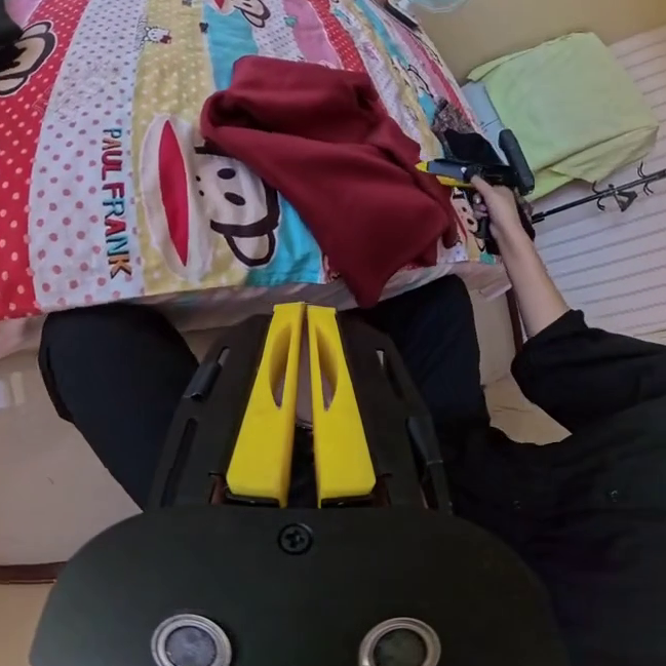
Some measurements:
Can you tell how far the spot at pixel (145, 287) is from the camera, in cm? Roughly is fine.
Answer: 26 cm.
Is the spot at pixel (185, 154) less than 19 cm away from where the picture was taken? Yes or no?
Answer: No.
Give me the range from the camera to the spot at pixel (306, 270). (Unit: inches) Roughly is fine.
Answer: 15 in.
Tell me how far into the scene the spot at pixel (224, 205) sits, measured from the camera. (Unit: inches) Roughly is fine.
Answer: 12 in.
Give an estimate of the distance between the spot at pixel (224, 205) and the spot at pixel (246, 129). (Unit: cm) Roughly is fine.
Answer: 12 cm.
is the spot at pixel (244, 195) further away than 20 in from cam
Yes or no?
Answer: No.
